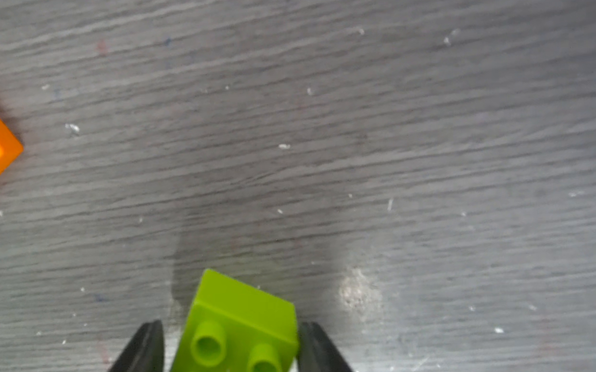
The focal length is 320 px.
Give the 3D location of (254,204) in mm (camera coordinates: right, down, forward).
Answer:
(-14, 5, 102)

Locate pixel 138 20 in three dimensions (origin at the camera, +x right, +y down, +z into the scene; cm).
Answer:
(-4.8, -4.7, 8.7)

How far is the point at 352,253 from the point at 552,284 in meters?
0.06

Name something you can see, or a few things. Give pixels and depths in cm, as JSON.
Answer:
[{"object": "lime green square brick", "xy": [236, 362], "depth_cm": 8.9}]

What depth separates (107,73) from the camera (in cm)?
9.0

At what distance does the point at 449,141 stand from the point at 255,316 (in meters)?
0.07

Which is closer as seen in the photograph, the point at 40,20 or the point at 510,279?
the point at 40,20

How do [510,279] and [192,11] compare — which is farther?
[510,279]

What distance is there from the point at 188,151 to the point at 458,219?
8.4 cm

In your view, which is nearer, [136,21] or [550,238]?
[136,21]

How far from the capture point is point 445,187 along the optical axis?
0.10 meters

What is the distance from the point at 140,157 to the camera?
9.6 centimetres

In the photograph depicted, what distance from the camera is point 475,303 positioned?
0.373 feet

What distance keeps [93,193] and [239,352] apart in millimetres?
65

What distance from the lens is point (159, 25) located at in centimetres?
8.8

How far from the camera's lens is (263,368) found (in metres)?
0.09

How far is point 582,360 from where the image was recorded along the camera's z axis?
12.0 cm

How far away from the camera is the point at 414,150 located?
4.03 inches
